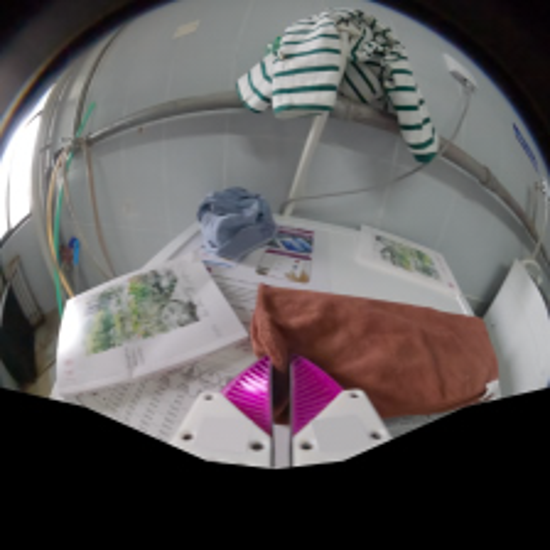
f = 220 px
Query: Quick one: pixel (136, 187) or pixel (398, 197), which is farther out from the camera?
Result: I think pixel (136, 187).
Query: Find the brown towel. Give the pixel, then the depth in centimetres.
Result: (374, 344), 19.7 cm
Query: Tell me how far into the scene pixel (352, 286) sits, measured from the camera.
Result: It's about 30.8 cm away.
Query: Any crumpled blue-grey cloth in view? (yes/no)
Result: yes
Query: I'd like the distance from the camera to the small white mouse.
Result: I can't find the small white mouse in this picture.
